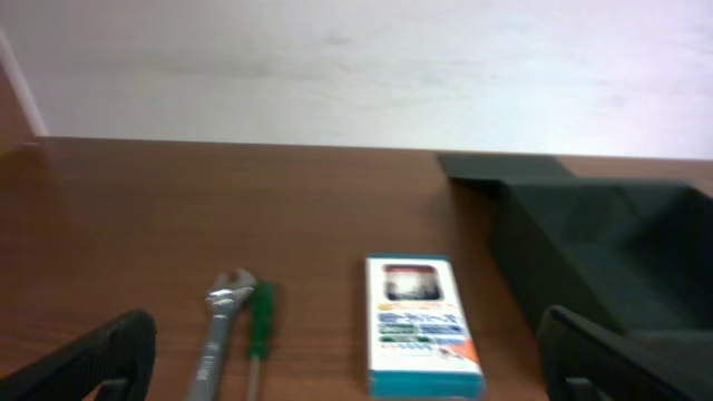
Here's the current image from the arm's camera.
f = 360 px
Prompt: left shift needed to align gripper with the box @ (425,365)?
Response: No

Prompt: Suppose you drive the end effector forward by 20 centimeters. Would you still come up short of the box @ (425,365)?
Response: No

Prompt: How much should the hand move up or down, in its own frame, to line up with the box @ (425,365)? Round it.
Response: Down 14 centimeters

